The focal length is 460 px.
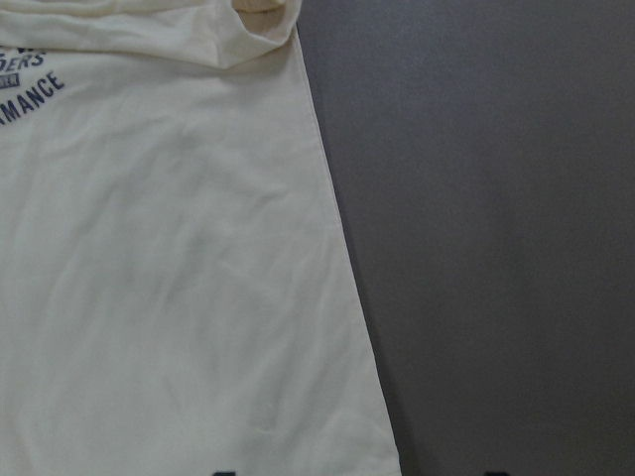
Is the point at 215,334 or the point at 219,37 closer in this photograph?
the point at 215,334

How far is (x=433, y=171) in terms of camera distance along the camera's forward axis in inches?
8.94

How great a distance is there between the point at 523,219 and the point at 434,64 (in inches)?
3.58

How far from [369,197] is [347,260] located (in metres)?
0.033

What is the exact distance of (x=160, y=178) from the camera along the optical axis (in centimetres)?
23.4

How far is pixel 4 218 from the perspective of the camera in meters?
0.233

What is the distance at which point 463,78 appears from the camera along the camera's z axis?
0.235m

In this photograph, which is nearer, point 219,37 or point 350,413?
point 350,413

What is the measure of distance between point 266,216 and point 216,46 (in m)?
0.097

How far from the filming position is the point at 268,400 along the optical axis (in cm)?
21.0

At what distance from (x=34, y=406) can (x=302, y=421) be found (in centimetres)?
12.7

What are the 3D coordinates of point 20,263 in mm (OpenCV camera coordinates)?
(-149, 13, 229)

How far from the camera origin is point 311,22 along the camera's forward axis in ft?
0.805

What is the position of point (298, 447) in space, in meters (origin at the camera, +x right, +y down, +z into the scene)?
(-0.009, 0.095, 0.205)

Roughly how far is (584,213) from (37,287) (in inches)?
10.58

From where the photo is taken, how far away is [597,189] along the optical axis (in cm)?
22.1

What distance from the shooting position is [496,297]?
214mm

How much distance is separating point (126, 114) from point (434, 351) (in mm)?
196

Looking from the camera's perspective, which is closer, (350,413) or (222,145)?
(350,413)

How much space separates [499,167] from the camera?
225 mm

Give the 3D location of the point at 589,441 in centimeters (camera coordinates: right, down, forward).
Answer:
(11.9, 9.0, 20.1)
